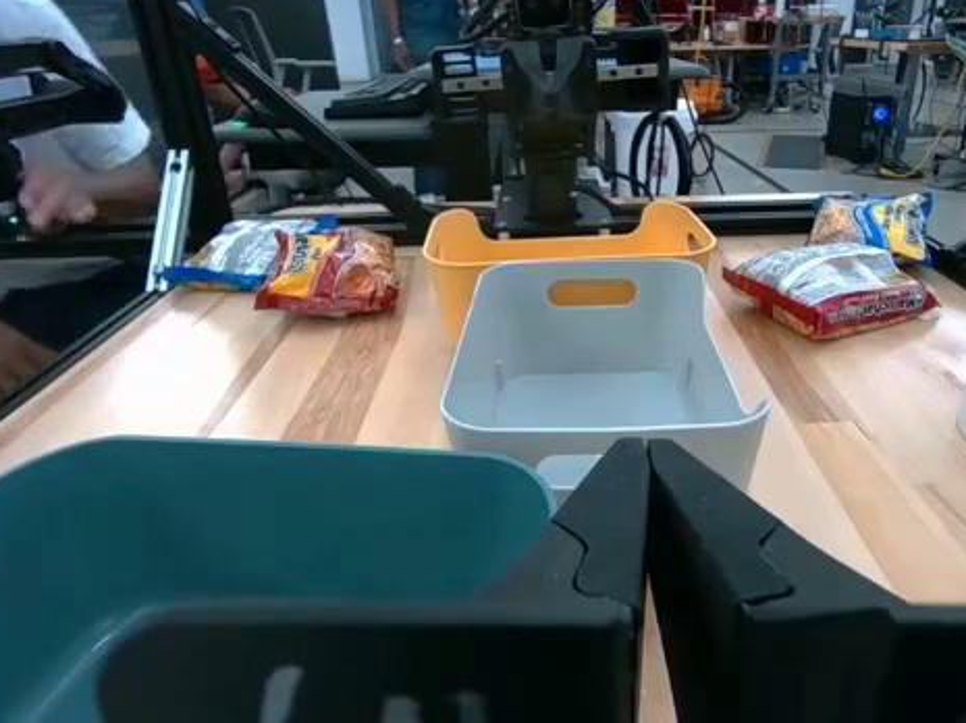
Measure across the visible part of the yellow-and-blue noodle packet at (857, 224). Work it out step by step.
Real size ~ 10.6 cm
Opposite edges: (816, 223), (926, 227)
Apparent size = sqrt((926 - 816)**2 + (227 - 223)**2) = 110 px
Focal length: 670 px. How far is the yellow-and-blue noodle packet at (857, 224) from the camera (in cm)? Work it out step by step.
Distance from the camera = focal length * real size / apparent size = 670 * 10.6 / 110 = 64.6 cm
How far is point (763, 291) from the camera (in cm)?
55.6
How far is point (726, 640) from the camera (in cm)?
6.4
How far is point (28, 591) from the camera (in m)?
0.254
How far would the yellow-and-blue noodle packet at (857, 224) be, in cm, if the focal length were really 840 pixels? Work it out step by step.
Distance from the camera = focal length * real size / apparent size = 840 * 10.6 / 110 = 80.9 cm
